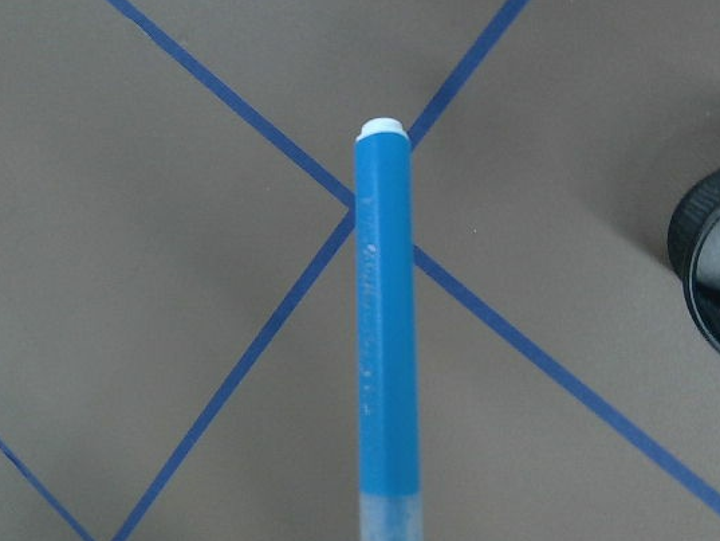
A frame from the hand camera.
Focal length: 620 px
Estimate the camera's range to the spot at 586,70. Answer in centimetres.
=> 34 centimeters
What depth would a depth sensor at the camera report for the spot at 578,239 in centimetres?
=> 36 centimeters
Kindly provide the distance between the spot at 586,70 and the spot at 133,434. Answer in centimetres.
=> 43 centimeters
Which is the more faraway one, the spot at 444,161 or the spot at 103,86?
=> the spot at 103,86
